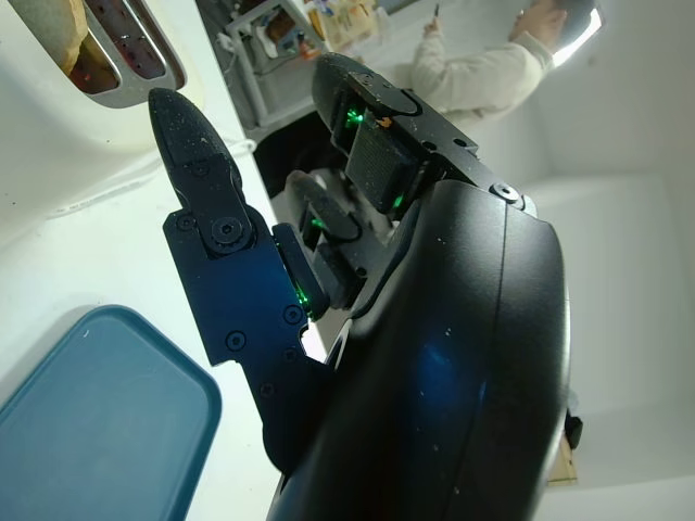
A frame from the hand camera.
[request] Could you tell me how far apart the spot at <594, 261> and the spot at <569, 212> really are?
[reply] 46 centimetres
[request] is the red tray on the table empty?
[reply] the tray's blue, but yes, what shows is empty
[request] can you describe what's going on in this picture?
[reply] a black robot gripper with small green lights reaches over a white surface. there's a white toaster with bread in a slot and a flat tray nearby. in the background, someone in a light long-sleeved top is in a white room with a cluttered shelf or cart.
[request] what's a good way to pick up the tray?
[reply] grip it by the raised rim and keep it level
